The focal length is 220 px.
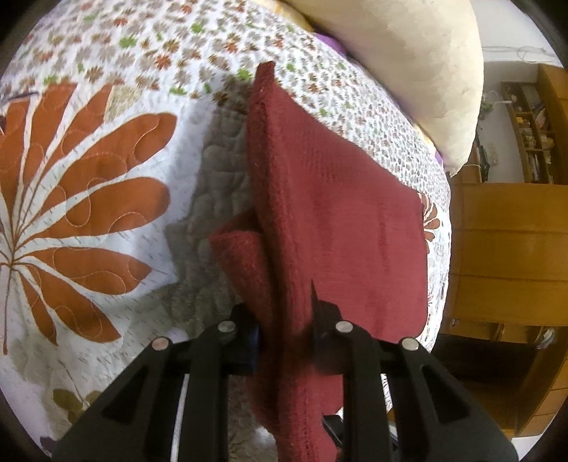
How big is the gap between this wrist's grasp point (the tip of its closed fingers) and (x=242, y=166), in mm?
91

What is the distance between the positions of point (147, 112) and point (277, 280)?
0.13 meters

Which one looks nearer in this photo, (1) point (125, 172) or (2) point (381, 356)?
(2) point (381, 356)

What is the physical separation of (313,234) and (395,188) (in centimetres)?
21.0

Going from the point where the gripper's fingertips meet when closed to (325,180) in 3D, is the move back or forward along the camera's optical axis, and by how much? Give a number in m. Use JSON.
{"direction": "forward", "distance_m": 0.069}

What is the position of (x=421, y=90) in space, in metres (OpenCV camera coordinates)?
(0.268, -0.285, 0.298)

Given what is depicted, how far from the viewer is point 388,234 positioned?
27.8 cm

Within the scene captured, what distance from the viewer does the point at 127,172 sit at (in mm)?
95

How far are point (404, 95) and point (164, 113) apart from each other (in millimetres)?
458

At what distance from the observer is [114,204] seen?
0.09 meters

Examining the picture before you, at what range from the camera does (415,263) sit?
0.36 meters

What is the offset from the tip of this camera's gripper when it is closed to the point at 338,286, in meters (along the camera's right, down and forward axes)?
(0.049, 0.014, 0.066)

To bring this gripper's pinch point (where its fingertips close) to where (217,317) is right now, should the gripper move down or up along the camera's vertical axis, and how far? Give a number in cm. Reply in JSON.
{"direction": "down", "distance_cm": 2.3}

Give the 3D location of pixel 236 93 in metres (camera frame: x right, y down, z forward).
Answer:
(-0.038, -0.108, 0.141)

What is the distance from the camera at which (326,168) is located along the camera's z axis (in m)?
0.20

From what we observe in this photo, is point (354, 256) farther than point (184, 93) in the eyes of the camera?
Yes

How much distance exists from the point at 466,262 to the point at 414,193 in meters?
1.55

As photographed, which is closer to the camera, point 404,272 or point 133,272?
point 133,272

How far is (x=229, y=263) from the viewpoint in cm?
9.0

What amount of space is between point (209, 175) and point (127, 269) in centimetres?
7.8

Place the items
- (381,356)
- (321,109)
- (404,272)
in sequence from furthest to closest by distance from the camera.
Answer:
(404,272), (321,109), (381,356)

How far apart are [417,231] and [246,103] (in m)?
0.39

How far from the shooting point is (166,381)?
0.05 metres

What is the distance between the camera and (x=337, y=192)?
0.21m

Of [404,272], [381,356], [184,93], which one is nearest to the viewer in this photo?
[381,356]

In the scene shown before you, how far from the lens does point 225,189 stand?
143 mm

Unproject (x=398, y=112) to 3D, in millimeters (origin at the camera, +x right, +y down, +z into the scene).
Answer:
(238, -258, 364)
